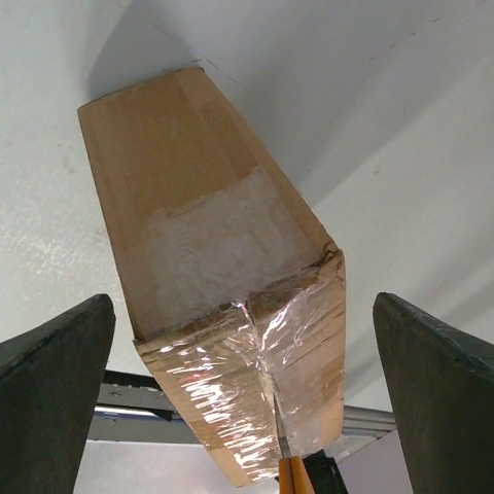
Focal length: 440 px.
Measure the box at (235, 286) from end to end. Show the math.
Physical size ≈ 22.0 cm
Edges: (182, 70), (278, 459)
Size in the image = √((278 − 182)² + (459 − 70)²) = 401 px
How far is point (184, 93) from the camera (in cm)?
23.0
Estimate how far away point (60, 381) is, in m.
0.107
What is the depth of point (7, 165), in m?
0.267
